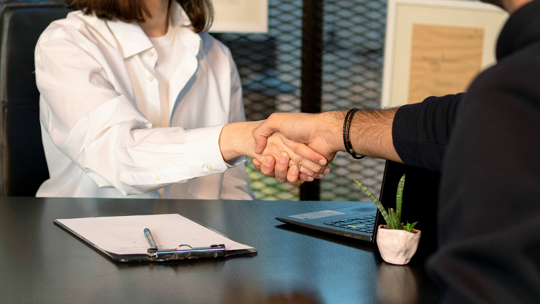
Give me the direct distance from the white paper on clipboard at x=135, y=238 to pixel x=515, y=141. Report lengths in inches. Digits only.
24.1
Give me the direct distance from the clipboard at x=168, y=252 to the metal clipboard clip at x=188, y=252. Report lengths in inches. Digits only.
1.2
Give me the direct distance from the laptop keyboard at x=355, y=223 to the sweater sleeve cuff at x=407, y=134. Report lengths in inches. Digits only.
7.8
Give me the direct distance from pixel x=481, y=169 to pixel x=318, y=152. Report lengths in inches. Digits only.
31.1
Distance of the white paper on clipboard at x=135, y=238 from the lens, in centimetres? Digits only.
98.0
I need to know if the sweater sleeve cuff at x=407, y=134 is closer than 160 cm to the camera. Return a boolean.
true
